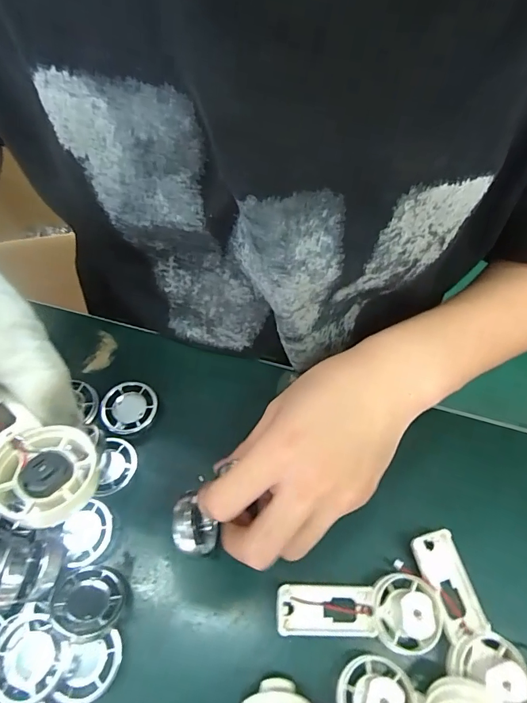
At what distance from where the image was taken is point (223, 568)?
0.260 metres

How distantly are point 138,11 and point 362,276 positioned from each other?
152 mm

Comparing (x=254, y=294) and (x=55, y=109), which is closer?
(x=55, y=109)

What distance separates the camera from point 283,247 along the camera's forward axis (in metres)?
0.198

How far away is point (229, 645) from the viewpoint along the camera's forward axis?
0.237 meters

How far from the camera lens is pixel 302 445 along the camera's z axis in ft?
0.677

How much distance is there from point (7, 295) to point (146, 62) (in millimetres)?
114

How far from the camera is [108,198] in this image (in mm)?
217

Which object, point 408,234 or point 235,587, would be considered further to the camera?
point 235,587

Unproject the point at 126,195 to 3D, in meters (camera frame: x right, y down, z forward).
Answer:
(-0.072, -0.082, 0.213)

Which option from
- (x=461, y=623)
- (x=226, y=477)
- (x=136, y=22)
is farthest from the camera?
(x=461, y=623)

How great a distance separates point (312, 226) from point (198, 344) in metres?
0.150

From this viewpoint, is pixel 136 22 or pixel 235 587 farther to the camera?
pixel 235 587

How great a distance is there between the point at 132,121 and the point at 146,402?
17.8cm

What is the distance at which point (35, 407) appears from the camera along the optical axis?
179mm

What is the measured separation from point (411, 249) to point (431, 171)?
0.045 m

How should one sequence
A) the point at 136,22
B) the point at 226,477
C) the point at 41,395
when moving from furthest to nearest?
the point at 226,477 → the point at 41,395 → the point at 136,22

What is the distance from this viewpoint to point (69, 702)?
0.210 meters

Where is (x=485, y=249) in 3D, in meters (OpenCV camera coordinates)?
(0.139, -0.064, 0.256)

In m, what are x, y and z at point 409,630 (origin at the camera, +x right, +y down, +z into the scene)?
(0.078, 0.149, 0.218)

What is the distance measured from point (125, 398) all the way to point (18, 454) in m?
0.119

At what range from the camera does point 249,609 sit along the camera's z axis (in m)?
0.249

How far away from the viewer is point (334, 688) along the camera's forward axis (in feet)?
0.741
